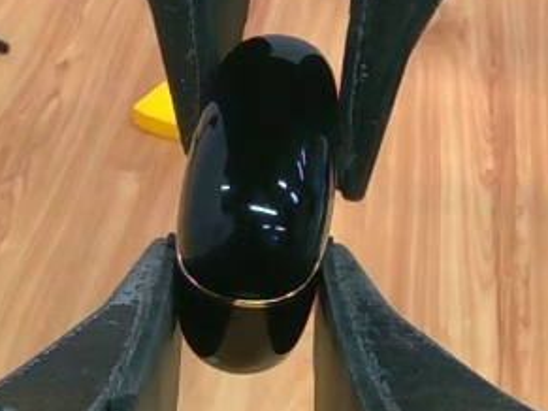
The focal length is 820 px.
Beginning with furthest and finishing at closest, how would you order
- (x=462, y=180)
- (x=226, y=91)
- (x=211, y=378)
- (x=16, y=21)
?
(x=16, y=21), (x=462, y=180), (x=211, y=378), (x=226, y=91)

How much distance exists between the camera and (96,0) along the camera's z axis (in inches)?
23.65

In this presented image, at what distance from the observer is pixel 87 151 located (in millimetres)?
512

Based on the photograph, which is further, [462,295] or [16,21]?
[16,21]

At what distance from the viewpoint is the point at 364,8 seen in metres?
0.118

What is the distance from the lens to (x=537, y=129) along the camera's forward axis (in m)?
0.552

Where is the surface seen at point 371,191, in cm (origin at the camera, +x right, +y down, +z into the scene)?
(6.1, -0.9, 50.9)

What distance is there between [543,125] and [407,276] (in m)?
0.164

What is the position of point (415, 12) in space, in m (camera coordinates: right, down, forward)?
(0.020, -0.028, 0.117)

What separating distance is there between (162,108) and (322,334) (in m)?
0.418

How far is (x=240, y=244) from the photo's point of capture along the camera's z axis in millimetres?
117

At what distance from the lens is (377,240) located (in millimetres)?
486

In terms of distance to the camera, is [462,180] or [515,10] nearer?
[462,180]

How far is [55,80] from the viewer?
54.7 centimetres

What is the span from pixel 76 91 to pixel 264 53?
0.431 m

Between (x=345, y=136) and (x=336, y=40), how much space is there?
1.532 feet

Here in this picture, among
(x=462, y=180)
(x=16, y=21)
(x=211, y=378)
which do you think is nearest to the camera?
(x=211, y=378)

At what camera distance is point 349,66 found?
0.129 metres

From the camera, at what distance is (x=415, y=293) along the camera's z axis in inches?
18.32

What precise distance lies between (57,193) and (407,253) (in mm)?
212

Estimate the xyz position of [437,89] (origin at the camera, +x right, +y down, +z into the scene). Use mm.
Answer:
(114, -81, 568)

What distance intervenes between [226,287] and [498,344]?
0.361 m
